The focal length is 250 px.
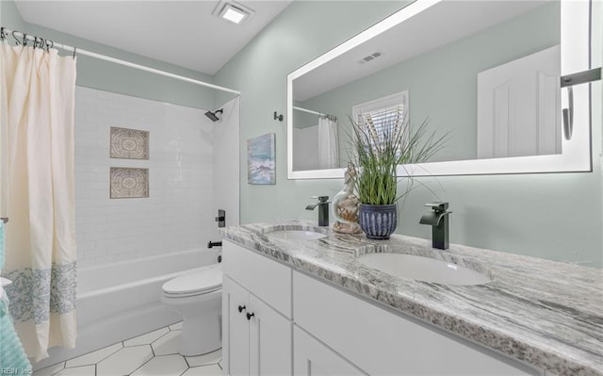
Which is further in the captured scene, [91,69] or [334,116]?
[91,69]

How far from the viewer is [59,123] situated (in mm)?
1570

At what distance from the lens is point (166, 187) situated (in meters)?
2.71

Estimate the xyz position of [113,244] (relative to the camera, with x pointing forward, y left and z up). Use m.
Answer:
(2.38, 1.78, -0.54)

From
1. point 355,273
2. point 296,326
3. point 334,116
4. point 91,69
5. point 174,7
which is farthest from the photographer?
point 91,69

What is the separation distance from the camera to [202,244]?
2932 millimetres

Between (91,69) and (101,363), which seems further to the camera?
(91,69)

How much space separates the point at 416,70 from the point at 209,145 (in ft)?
8.19

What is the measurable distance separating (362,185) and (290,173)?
2.47 feet

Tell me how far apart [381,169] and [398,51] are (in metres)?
0.55

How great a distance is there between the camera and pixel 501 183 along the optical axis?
852mm

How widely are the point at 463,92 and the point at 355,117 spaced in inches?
19.3

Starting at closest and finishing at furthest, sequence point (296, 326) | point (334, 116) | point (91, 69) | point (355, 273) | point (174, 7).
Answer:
point (355, 273)
point (296, 326)
point (334, 116)
point (174, 7)
point (91, 69)

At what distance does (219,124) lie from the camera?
2.83 m

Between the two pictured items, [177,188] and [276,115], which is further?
[177,188]

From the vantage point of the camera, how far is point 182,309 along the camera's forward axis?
166 cm

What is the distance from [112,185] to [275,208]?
1.70 metres

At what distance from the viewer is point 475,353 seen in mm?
431

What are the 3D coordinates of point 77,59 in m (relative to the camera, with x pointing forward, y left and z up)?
(2.19, 1.95, 1.12)

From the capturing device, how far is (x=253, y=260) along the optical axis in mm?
1079

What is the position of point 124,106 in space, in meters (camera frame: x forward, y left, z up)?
(2.46, 1.73, 0.80)

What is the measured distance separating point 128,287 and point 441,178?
2142mm

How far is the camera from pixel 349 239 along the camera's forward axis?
1.04 metres
